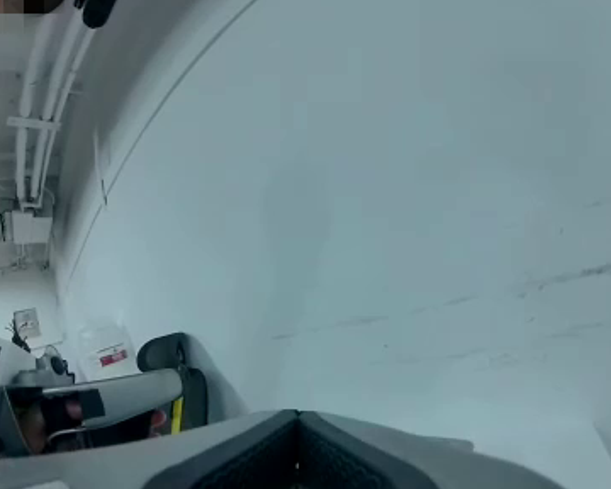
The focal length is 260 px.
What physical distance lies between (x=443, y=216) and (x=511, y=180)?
14.3 centimetres

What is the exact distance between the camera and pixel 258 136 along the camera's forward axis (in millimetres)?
724

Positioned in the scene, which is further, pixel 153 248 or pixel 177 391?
pixel 153 248

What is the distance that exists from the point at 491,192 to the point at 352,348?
443mm

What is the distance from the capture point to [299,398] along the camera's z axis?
0.653 m

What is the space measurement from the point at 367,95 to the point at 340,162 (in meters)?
0.163

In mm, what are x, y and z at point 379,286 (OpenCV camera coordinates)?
(159, 87, 537)

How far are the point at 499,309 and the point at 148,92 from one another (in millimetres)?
1628

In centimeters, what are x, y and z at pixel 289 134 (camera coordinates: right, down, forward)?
(-4.1, -28.8, 66.5)

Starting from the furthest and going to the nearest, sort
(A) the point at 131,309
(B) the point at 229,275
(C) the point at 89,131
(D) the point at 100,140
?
(C) the point at 89,131
(D) the point at 100,140
(A) the point at 131,309
(B) the point at 229,275

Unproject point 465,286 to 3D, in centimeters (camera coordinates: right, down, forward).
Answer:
(30.6, 7.1, 44.0)

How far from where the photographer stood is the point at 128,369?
51.96 inches

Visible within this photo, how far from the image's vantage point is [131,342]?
1377 millimetres

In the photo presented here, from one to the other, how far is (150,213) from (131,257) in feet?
1.144

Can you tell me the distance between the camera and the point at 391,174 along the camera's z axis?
525mm

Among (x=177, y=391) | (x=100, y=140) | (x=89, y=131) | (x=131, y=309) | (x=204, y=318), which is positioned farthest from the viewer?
(x=89, y=131)

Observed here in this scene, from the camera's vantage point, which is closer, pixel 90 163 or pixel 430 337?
pixel 430 337

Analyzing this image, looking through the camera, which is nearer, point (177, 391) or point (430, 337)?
point (177, 391)

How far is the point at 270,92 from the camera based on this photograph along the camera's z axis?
27.55 inches

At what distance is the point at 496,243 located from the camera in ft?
1.352

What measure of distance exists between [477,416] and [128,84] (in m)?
2.156

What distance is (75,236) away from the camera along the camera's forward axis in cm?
212.5

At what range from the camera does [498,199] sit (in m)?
0.412
